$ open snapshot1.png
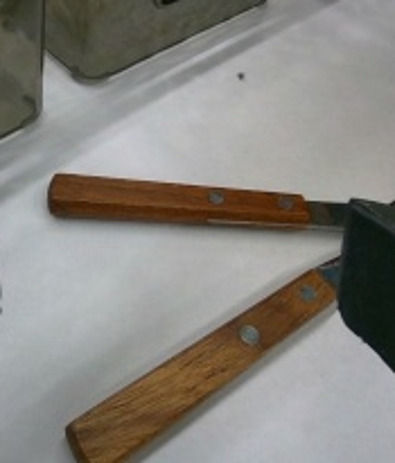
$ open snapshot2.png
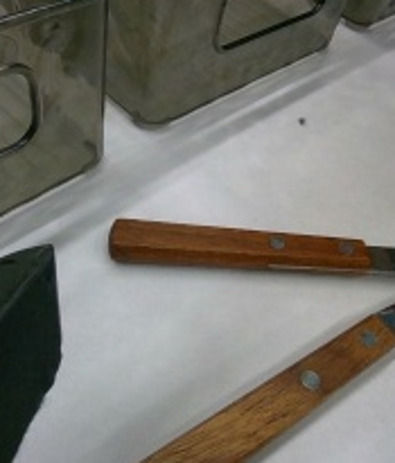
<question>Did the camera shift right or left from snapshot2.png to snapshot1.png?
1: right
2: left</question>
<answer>1</answer>
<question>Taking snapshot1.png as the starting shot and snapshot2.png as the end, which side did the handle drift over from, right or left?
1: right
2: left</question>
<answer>2</answer>
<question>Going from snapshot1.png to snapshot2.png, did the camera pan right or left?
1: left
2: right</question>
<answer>1</answer>
